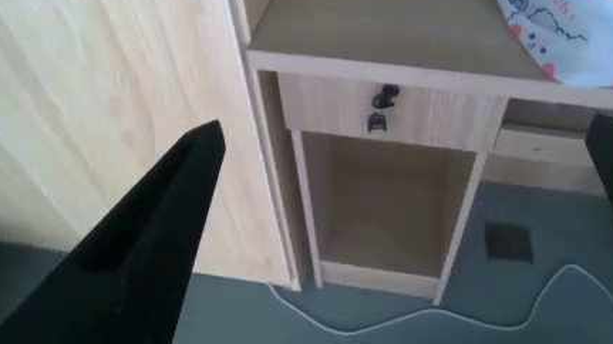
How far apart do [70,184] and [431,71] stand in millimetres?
653

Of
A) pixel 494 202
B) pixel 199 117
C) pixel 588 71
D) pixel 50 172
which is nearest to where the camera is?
pixel 588 71

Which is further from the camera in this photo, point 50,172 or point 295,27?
point 50,172

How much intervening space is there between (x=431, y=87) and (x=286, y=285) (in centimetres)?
61.1

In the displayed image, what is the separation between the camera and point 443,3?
0.58 meters

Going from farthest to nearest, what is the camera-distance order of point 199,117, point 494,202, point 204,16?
point 494,202 → point 199,117 → point 204,16

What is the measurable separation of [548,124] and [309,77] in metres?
0.31

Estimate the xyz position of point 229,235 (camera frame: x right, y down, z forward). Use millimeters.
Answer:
(-132, 114, 884)

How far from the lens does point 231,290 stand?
1065 millimetres

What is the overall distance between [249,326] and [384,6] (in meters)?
0.72

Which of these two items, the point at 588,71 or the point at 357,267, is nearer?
the point at 588,71

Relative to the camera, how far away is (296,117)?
0.63 metres

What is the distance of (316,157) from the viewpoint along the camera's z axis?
77.9cm

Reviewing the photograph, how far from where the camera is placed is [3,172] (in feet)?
2.88

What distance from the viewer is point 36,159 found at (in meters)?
0.82

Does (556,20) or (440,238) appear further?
(440,238)

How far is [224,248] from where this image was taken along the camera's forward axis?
92.3 cm

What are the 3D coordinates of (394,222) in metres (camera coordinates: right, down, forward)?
(0.194, 0.108, 1.002)

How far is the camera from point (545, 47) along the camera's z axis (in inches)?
19.09

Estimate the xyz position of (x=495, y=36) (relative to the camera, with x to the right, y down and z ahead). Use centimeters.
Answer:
(22.8, -16.2, 53.6)

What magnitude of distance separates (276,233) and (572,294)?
0.68m

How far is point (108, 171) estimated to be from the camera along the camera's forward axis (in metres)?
0.80

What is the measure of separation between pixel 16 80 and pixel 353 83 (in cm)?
45.6
